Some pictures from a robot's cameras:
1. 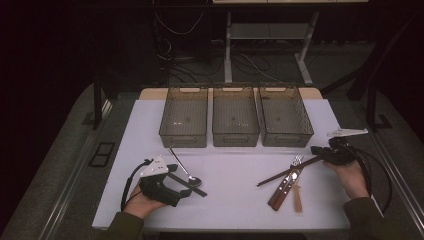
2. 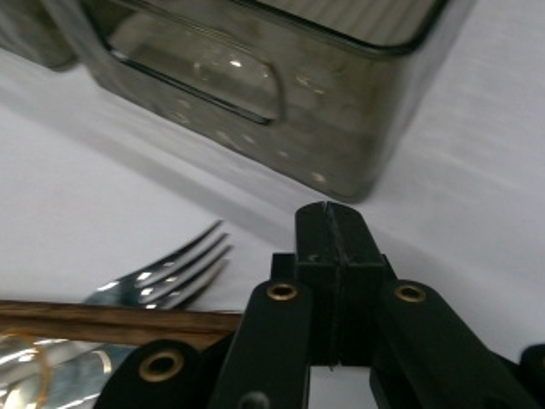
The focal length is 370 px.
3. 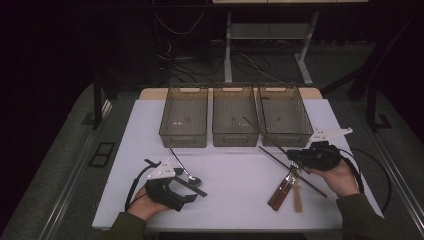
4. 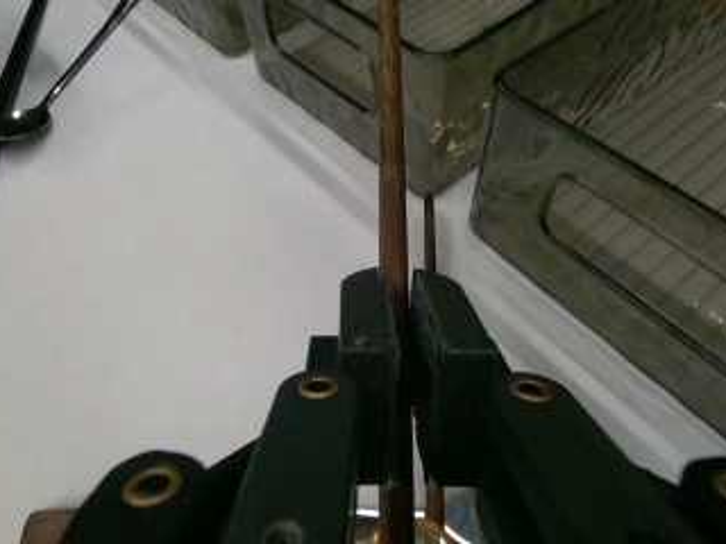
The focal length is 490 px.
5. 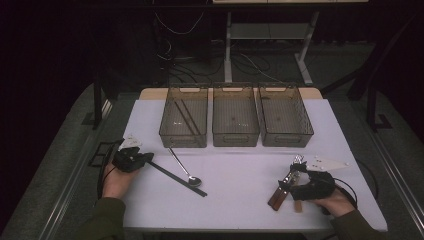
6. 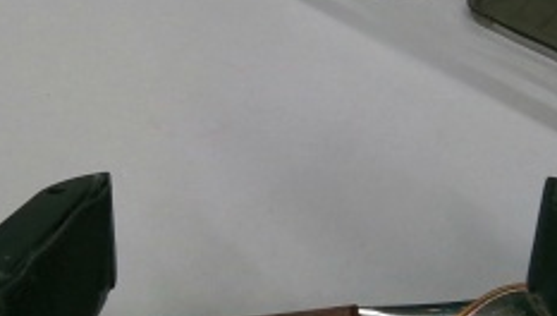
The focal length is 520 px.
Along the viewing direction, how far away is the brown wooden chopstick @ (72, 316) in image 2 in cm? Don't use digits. Thirteen centimetres.
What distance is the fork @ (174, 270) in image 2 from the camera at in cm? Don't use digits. Fourteen centimetres.
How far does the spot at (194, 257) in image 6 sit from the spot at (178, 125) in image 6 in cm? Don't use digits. Five centimetres.
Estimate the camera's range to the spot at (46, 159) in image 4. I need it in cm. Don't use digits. Twenty-seven centimetres.
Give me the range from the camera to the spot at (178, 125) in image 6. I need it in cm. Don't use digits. Eighteen centimetres.
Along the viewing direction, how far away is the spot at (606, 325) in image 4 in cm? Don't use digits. Nineteen centimetres.
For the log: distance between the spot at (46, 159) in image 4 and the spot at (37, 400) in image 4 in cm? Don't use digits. Fifteen centimetres.
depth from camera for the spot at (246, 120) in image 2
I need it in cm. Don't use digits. Fourteen centimetres.
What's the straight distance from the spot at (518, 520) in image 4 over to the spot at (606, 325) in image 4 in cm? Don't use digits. Fourteen centimetres.
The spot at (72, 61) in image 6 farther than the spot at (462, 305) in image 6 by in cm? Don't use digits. Eight centimetres.
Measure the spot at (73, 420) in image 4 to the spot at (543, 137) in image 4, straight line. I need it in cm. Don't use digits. Twenty centimetres.
